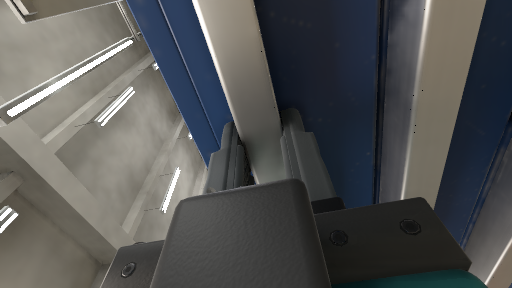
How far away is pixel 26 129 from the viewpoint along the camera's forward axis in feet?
9.14

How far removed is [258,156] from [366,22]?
0.307 ft

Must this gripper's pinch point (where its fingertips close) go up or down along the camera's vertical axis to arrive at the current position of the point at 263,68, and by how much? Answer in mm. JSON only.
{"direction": "up", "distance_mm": 28}

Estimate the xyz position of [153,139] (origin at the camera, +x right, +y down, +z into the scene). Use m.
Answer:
(-2.582, -0.113, 6.211)

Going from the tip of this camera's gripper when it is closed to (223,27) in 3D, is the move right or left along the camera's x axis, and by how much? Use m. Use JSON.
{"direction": "left", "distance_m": 0.019}

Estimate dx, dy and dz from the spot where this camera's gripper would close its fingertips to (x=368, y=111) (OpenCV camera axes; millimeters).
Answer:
(69, -15, 6)

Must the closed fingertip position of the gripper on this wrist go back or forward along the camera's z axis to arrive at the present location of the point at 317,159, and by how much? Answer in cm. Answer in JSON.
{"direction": "back", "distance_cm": 5.3}

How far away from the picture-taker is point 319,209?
0.272 ft

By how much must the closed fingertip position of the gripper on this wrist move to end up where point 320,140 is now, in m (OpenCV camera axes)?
(0.041, 0.004, 0.019)

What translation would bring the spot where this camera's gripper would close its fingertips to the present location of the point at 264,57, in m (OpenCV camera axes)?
(-0.002, -0.032, -0.048)

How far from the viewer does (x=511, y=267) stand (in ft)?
0.74

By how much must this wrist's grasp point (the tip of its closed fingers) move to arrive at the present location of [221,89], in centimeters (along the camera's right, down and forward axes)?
(-2.8, -2.8, 0.0)

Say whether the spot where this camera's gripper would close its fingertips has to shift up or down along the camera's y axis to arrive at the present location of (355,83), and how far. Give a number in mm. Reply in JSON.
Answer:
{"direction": "up", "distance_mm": 31}

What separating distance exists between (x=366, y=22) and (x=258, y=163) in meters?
0.10

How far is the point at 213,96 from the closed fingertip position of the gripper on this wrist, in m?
0.04

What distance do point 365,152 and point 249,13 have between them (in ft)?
0.44

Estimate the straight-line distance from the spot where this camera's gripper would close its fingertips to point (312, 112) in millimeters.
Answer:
36

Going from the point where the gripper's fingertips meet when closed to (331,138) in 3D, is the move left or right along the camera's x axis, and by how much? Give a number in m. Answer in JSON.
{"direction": "right", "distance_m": 0.048}

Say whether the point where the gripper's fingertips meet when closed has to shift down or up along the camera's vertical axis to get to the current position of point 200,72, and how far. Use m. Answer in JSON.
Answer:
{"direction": "up", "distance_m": 0.037}

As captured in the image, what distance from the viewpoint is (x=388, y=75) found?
0.15 metres
